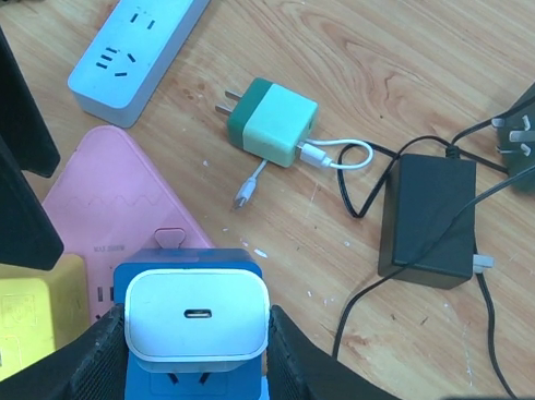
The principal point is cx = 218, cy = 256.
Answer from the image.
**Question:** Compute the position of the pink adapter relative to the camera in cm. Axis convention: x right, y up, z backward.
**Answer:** [-5.4, 2.3, -25.2]

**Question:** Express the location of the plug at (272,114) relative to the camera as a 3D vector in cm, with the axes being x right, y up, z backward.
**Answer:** [3.3, 8.6, -28.5]

